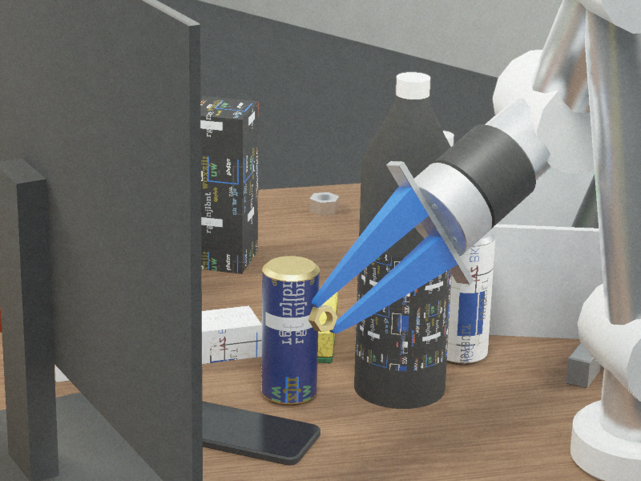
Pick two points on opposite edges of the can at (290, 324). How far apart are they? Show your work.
Actual size: about 14.0 cm
Edge pixels: (289, 405), (291, 256)
Size in pixels = sqrt((291 - 289)^2 + (405 - 256)^2) = 149 px
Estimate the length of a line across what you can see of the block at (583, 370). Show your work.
Actual size: about 3.3 cm
Edge pixels: (568, 359), (594, 378)
Size in pixels = sqrt((594 - 568)^2 + (378 - 359)^2) = 32 px
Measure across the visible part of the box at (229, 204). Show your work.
Actual size: about 19.1 cm
Edge pixels: (229, 99), (229, 272)
Size in pixels = 272 - 99 = 173 px
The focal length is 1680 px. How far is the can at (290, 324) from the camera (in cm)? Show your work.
Distance = focal length * actual size / size in pixels = 1680 * 14.0 / 149 = 157.9 cm
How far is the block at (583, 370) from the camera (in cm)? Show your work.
Distance = focal length * actual size / size in pixels = 1680 * 3.3 / 32 = 173.2 cm
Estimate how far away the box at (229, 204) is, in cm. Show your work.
Distance = focal length * actual size / size in pixels = 1680 * 19.1 / 173 = 185.5 cm
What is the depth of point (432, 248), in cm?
138.9
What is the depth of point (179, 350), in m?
1.162
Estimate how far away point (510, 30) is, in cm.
465.7
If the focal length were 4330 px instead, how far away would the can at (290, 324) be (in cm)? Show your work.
Distance = focal length * actual size / size in pixels = 4330 * 14.0 / 149 = 406.8 cm
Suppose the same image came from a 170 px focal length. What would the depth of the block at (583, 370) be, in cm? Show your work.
Distance = focal length * actual size / size in pixels = 170 * 3.3 / 32 = 17.5 cm
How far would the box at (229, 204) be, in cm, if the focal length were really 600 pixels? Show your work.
Distance = focal length * actual size / size in pixels = 600 * 19.1 / 173 = 66.2 cm
